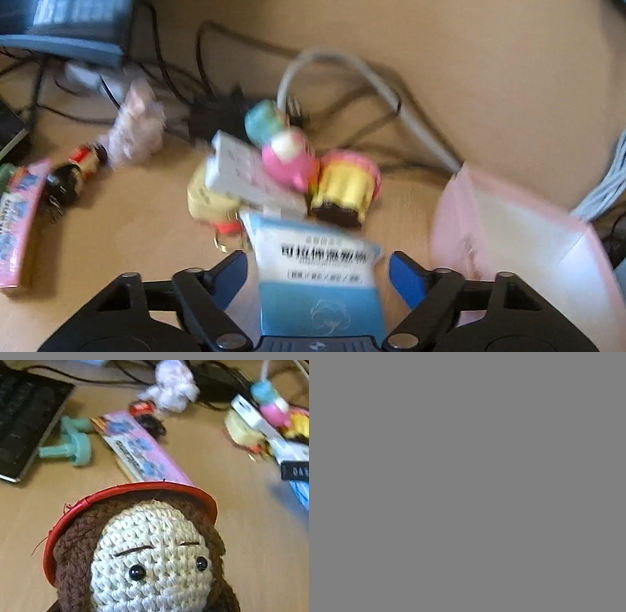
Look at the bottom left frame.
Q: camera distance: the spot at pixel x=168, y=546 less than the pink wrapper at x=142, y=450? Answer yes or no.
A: Yes
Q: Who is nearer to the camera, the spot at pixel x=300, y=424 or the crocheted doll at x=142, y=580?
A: The crocheted doll at x=142, y=580
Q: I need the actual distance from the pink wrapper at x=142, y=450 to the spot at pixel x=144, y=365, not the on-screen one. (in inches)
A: Roughly 9.5 in
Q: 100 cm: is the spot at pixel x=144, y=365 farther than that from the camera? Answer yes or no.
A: No
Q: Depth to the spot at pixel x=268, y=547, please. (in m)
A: Roughly 0.318 m
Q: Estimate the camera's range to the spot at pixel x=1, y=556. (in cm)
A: Roughly 23.4 cm
